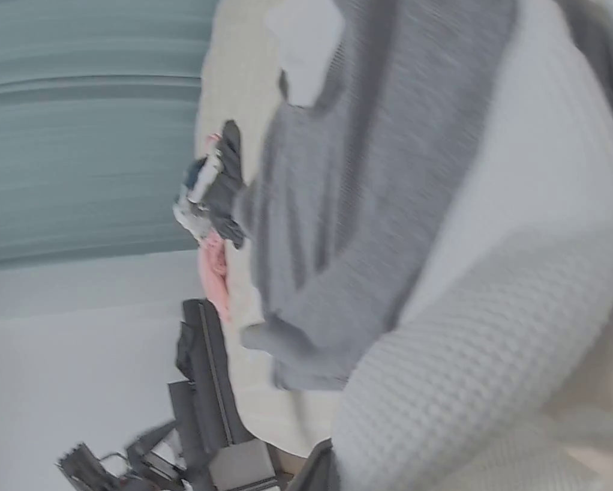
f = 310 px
Prompt: Could you check which is nearer to the camera, the point at [176, 170] or the point at [229, 308]?
[A] the point at [229, 308] [B] the point at [176, 170]
Response: A

Prompt: Give the depth of the point at [497, 65] relative to the camera.
[A] 0.25 m [B] 0.12 m
Response: B

Prompt: What's the distance to the point at [179, 317] from the camera position?
[A] 2.50 m [B] 11.59 m [C] 4.17 m [D] 6.95 m
Response: A

Prompt: The point at [105, 371] — depth?
[A] 10.27 m [B] 3.56 m [C] 6.05 m [D] 2.10 m
Response: D

Prompt: Which is nearer in depth, the point at [74, 204] or the point at [83, 329]?
[A] the point at [74, 204] [B] the point at [83, 329]
Response: A

Prompt: Estimate the real-world distance between the point at [497, 65] and the point at [105, 371].
[A] 1.45 m [B] 5.38 m [C] 10.36 m [D] 2.79 m
Response: D

Prompt: What is the direct line distance between the point at [83, 329] and the point at [176, 170]?
[A] 0.76 m [B] 1.46 m [C] 0.39 m
Response: B

